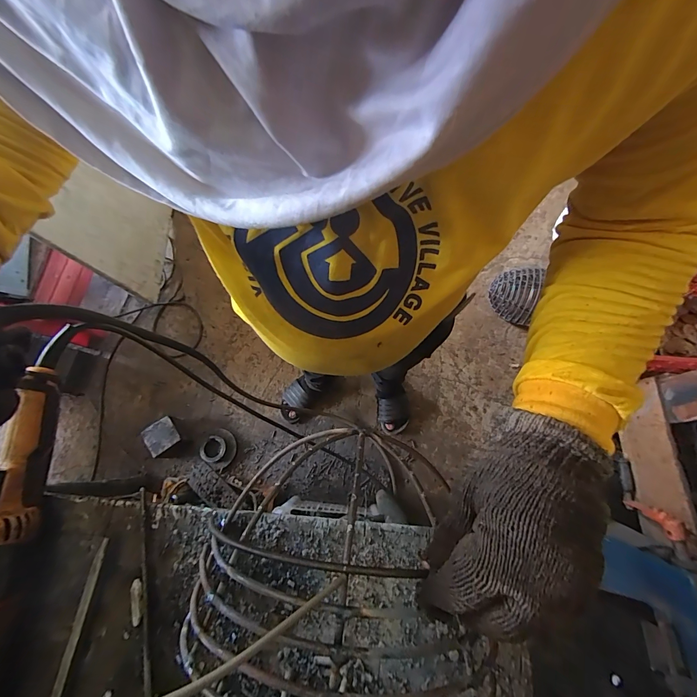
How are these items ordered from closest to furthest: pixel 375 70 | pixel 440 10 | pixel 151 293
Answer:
pixel 440 10, pixel 375 70, pixel 151 293

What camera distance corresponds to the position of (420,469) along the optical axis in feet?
3.941

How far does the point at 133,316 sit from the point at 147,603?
4.145 feet

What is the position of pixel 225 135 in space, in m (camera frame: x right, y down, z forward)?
(-0.065, -0.112, 0.183)

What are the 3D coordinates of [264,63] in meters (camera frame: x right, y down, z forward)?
(-0.035, -0.120, 0.147)

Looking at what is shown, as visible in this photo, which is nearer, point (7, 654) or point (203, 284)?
point (7, 654)

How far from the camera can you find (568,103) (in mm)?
154

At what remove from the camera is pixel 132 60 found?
0.164 metres

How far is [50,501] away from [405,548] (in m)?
0.344

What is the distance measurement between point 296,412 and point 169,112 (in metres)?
1.102

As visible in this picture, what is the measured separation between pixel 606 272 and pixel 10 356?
408 mm

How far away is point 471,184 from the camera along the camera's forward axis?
0.636 ft

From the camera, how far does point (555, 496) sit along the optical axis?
199 mm

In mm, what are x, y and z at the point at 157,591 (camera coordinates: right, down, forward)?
(-175, 222, 319)

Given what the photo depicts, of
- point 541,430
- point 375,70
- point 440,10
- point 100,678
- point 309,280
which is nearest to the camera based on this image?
point 440,10

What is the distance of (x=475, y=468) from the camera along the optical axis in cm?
22.9

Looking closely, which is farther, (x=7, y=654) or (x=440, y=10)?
(x=7, y=654)

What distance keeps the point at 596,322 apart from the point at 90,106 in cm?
36.4

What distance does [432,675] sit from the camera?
11.43 inches

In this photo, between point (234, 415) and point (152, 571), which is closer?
point (152, 571)

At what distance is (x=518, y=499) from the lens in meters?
0.200

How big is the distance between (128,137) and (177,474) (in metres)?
1.179

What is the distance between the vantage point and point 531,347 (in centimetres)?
28.6
